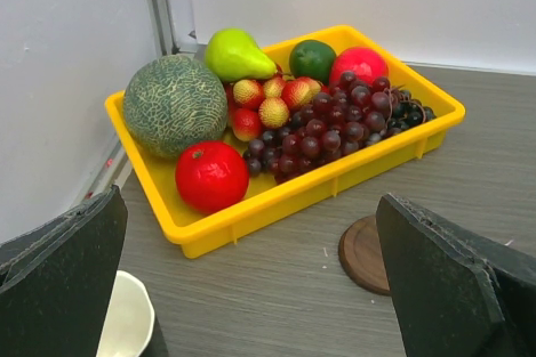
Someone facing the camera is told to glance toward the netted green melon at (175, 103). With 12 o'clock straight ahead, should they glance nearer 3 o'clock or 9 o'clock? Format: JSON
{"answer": "3 o'clock"}
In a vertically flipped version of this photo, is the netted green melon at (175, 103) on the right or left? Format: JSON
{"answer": "left"}
